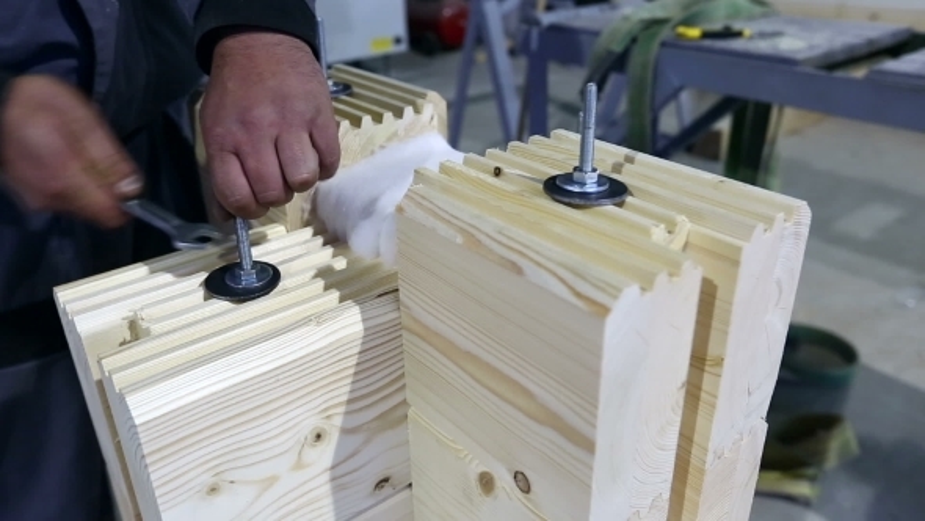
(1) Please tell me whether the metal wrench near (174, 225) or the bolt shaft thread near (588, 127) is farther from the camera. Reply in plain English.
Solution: The metal wrench is farther.
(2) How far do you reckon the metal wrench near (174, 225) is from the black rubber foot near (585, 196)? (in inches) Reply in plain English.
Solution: About 15.7 inches.
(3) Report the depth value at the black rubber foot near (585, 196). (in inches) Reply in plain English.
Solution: 29.2 inches from the camera.
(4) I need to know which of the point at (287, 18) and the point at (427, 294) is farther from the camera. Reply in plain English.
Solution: It would be the point at (287, 18).
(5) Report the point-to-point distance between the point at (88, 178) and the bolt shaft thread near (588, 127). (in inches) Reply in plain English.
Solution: Best guess: 16.5 inches.
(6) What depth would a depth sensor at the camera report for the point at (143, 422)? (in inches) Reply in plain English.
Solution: About 27.4 inches from the camera.
